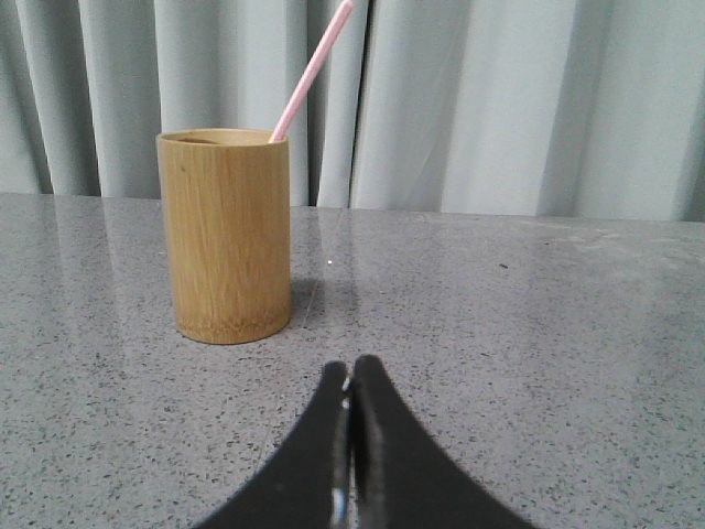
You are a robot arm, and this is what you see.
The span of the tall tan bamboo cup from edge to edge is 7.6 centimetres.
The longest side of the tall tan bamboo cup is approximately 14.8 centimetres.
The distance between the lens and the tall tan bamboo cup is 32.4 centimetres.
Along the camera's viewing axis, the straight chopstick is 35.0 centimetres out.
